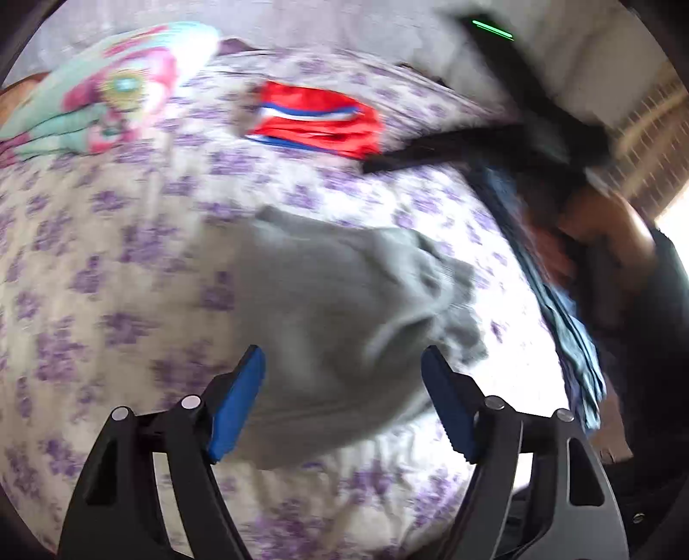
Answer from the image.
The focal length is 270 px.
i need the depth for the floral bedspread seen at <129, 241>
Give it in m. Leave out the unit.

0.213

How far does the camera sit from the grey sweatpants seen at <340, 315>? Give it in m. Leave out the unit.

0.190

depth of pixel <301, 315>
Give it in m. Leave out the unit.

0.190

What's the distance to pixel <332, 195> from the camera position? Give it in m. Leave out the unit.

0.343

distance from camera to pixel <263, 243>? Give it in m. Leave out the unit.

0.221

Quick one: depth of pixel <236, 85>? Give it in m. Leave out the unit.

0.408

From this vantage point, how far off is pixel <349, 493>? Give it in m. Leave out the unit.

0.181

